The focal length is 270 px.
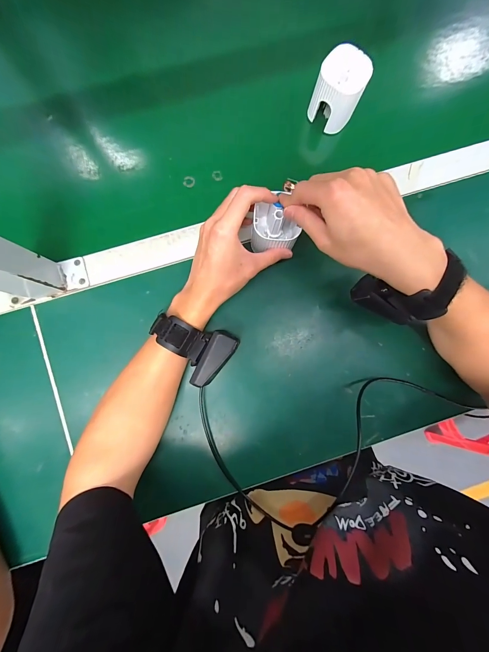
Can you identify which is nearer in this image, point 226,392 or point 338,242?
point 338,242

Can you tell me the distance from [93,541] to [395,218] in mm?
365

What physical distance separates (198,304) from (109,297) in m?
0.133

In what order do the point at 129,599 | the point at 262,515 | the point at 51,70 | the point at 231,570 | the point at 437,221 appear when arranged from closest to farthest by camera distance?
the point at 129,599, the point at 231,570, the point at 262,515, the point at 437,221, the point at 51,70

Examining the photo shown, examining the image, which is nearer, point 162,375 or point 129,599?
point 129,599

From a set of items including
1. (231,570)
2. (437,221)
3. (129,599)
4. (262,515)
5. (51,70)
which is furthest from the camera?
(51,70)

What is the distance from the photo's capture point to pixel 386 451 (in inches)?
46.32

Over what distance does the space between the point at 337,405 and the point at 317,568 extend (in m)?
0.181

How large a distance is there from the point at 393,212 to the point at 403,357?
19.8 cm

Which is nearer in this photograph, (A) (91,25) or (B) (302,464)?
(B) (302,464)

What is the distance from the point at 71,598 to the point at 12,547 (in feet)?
0.671

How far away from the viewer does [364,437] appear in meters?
0.347

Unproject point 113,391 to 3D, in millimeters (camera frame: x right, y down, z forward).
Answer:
(-138, 69, 289)

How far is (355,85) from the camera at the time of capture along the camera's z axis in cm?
32.5

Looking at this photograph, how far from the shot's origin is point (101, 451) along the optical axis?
27.3cm

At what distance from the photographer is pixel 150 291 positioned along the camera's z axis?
351 mm

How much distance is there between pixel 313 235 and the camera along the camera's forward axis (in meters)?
0.260

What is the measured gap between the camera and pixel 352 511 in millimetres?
259

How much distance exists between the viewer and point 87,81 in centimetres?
51.9

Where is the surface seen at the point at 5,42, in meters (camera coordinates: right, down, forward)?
(-0.363, -0.431, 0.417)

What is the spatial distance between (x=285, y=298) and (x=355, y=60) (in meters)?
0.290

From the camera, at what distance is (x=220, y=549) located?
26.5 centimetres

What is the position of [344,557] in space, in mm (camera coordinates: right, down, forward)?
(81, 189, 224)
